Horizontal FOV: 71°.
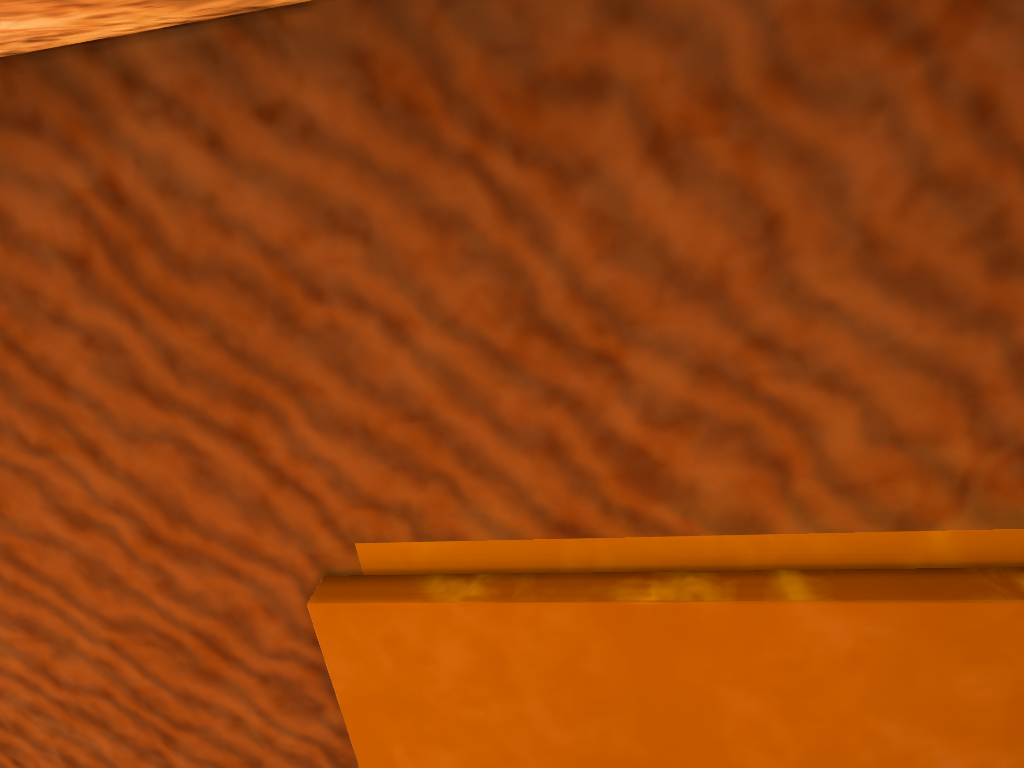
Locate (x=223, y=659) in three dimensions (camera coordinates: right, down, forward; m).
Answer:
(-0.231, 0.221, 0.579)

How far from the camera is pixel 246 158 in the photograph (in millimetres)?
402

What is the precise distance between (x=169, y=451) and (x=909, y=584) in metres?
0.485

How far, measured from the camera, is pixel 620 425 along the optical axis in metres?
0.437

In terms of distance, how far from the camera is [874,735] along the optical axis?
0.469 metres

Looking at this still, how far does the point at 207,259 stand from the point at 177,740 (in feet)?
1.472

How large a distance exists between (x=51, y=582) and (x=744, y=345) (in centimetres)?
55.2

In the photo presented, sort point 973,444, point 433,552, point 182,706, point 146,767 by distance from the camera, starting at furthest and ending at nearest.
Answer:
point 146,767, point 182,706, point 433,552, point 973,444

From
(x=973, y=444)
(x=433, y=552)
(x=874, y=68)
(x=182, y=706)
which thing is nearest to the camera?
(x=874, y=68)

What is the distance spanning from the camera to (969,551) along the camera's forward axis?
436 millimetres

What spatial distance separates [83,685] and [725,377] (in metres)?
0.593

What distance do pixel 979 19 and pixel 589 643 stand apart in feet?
1.306

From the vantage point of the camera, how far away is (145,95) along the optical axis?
1.300ft

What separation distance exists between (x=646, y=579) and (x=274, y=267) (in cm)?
30.5

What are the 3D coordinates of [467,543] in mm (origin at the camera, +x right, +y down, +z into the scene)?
(-30, 109, 492)

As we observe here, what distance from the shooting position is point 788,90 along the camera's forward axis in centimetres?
34.7

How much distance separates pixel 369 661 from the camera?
1.679ft

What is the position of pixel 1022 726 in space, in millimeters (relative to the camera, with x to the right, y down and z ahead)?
(316, 212, 448)

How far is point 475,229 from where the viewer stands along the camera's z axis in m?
0.400

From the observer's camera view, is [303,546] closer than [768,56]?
No

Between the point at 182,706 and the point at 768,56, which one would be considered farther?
the point at 182,706

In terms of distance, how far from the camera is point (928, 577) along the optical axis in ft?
1.438

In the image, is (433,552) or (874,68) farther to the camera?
(433,552)
